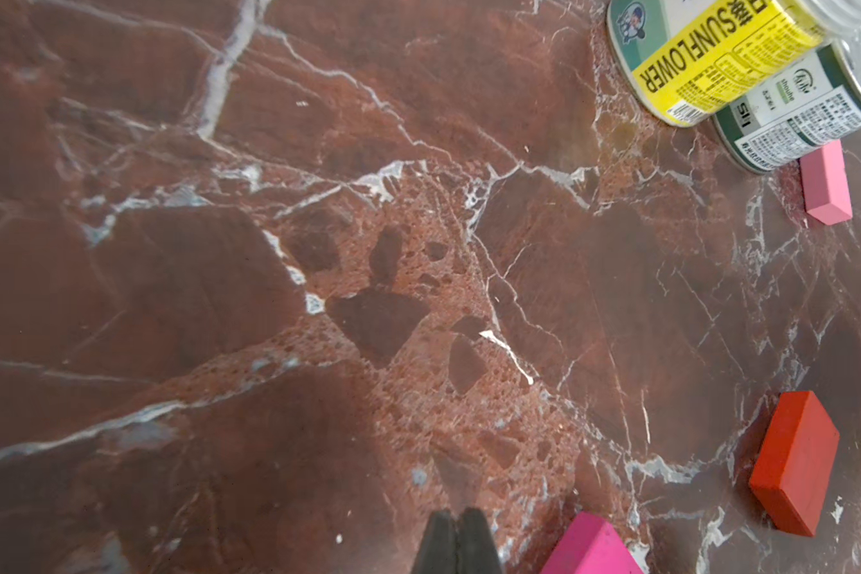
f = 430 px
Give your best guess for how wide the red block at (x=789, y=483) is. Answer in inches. It's about 1.4 inches across.
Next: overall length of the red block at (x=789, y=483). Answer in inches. Roughly 2.5 inches.
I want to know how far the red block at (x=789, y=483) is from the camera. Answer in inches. 7.7 inches or so.
